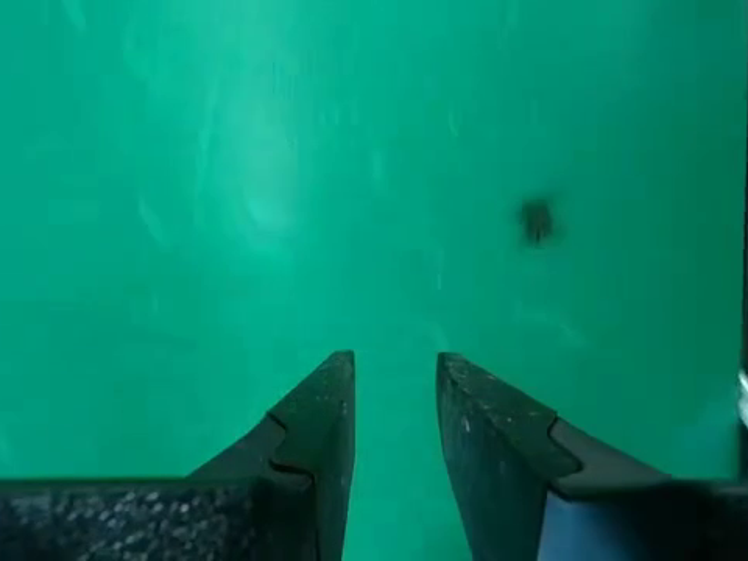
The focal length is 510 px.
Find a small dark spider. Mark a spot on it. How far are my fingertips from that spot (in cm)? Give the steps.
Where the fingertips would meet: pixel (398, 374), depth ≈ 11.0 cm
Small dark spider: pixel (536, 208), depth ≈ 27.5 cm
Forward = object depth - fingertip depth = 27.5 - 11.0 = 16.5 cm
Right of the fingertips ≈ 9.1 cm
Down from the fingertips ≈ -6.2 cm
Straight-line distance = √(forward² + right² + down²) = √(16.5² + 9.1² + (-6.2)²) = 19.8 cm
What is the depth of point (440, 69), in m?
0.251
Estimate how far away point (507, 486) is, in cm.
7.0
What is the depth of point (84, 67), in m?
0.199
